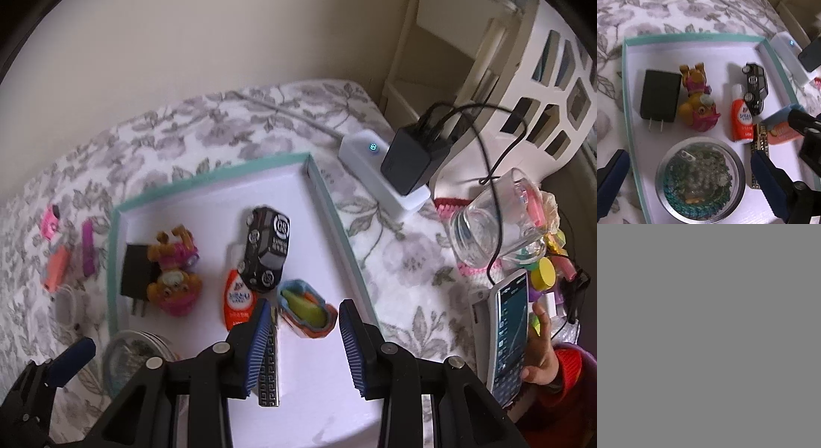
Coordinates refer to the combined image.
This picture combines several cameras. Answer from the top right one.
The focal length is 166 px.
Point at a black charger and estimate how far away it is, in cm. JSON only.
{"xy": [659, 97], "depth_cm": 17.1}
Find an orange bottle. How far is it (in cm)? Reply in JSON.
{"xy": [740, 124], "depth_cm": 18.5}
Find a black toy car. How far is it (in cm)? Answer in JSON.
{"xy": [755, 89], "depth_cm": 19.4}
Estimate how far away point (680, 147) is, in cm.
11.8
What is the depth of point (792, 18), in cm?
37.8
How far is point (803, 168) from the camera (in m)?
0.198
